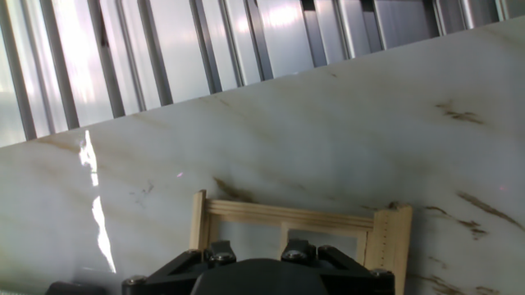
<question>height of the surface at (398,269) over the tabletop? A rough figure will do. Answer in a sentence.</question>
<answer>The surface at (398,269) is 2 cm above the tabletop.</answer>
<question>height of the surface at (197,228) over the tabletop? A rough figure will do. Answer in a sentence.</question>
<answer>Measured up from the tabletop, the surface at (197,228) is at 2 cm.</answer>
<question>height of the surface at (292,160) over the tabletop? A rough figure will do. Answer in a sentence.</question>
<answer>The surface at (292,160) is 0 cm above the tabletop.</answer>
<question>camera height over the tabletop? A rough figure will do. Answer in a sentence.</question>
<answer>The camera is 27 cm above the tabletop.</answer>
